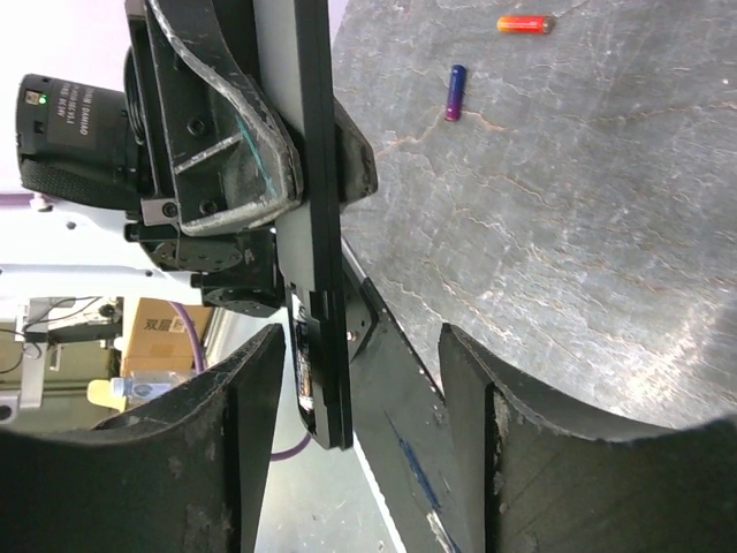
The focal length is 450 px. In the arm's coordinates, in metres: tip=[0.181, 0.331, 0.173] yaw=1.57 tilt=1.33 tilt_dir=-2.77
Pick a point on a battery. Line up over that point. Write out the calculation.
Battery: pixel (510, 23)
Spot straight below the gripper: (359, 332)
Offset right in the image ~ -0.032 m (measured in the arm's xy plane; from this camera angle, the point appears right of the landing spot)
Offset up in the image ~ 0.227 m
Image right, in the arm's axes = (cos(yaw), sin(yaw)) = (cos(1.57), sin(1.57)) = (0.001, 1.000)
Image up, in the arm's axes = (-sin(yaw), cos(yaw)) = (-1.000, 0.001)
Move = offset right * image right + offset up * image up = -0.032 * (0.001, 1.000) + 0.227 * (-1.000, 0.001) = (-0.227, -0.032) m
New position = tip + move = (0.181, 0.331) + (-0.227, -0.032) = (-0.046, 0.299) m
Distance to move = sqrt((-0.227)**2 + (-0.032)**2) = 0.229 m
Lined up already (within 0.02 m)? 0.229 >= 0.02, so no
